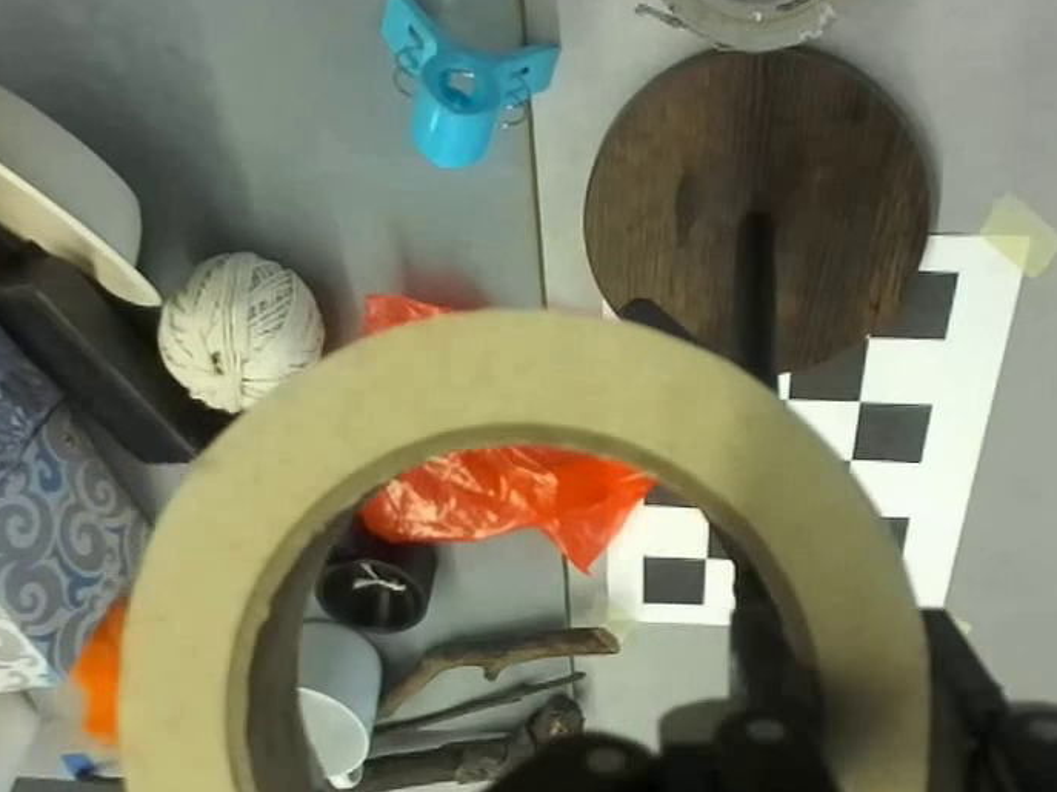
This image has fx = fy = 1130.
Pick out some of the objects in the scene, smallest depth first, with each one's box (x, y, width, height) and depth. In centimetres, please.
round dark wooden board: [585, 49, 346, 323], 53.7 cm
ball of white twine: [158, 252, 167, 160], 56.3 cm
checkerboard paper: [605, 237, 417, 387], 64.4 cm
orange plastic bag: [360, 295, 294, 277], 66.9 cm
white paper cup: [298, 621, 85, 166], 75.3 cm
brown wooden stick: [375, 627, 245, 94], 75.9 cm

